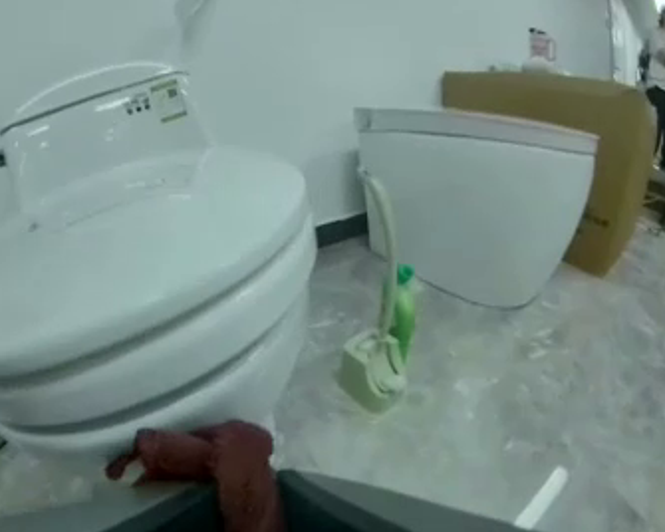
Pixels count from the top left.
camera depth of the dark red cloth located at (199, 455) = 82 mm
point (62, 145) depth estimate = 388 mm
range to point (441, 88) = 1341 mm
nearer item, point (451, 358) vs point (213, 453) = point (213, 453)
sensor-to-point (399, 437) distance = 498 mm
